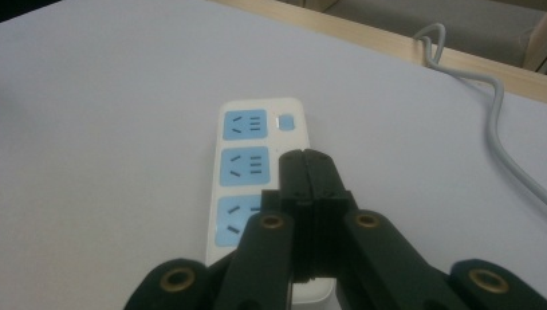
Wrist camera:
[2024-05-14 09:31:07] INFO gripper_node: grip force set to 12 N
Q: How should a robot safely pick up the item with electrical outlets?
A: Grip it firmly by the sides of its casing, keeping the fingers out of the socket holes.
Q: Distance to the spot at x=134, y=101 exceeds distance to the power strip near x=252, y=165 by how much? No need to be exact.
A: 10 centimetres
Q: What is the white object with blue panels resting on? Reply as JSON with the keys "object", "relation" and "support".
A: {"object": "power strip", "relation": "on", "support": "table"}
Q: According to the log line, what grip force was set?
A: 12 N
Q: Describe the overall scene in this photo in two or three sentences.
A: A dark robot gripper reaches over a white power strip with light blue socket panels, which lies on a pale tabletop. A grey cable runs along the right side of the table, near a light wooden edge.
